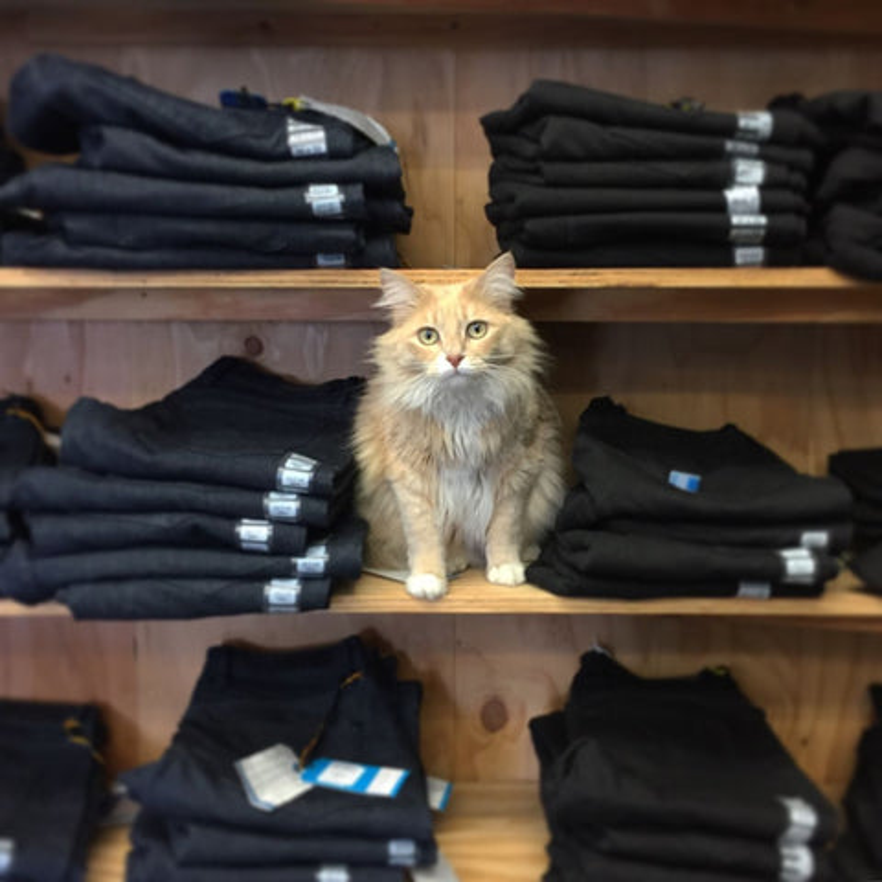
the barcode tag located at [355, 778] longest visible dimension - 0.114 m
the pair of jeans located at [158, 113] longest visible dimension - 0.362 m
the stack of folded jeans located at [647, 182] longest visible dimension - 0.322 m
